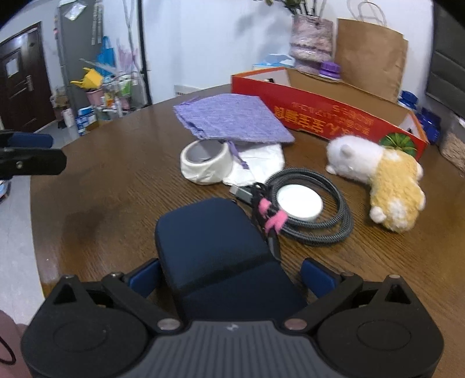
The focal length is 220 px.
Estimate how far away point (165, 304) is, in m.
0.13
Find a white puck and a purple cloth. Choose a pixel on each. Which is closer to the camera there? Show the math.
White puck: pixel (301, 202), depth ~ 18.4 cm
Purple cloth: pixel (233, 117), depth ~ 25.5 cm
Depths: 18.4 < 25.5
Closer: white puck
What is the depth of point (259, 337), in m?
0.05
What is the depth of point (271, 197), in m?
0.18
